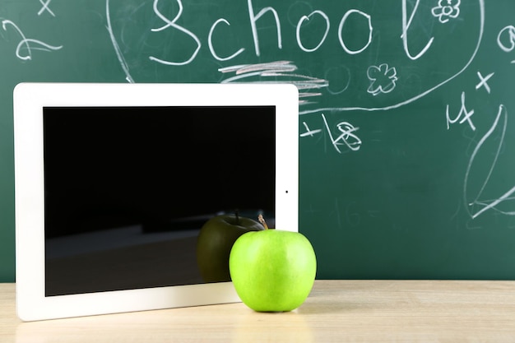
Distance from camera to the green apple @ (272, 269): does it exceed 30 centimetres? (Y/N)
Y
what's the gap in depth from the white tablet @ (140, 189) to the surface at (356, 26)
12.9 centimetres
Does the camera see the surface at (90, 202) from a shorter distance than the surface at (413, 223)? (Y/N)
Y
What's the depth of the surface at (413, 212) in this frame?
99.0 centimetres
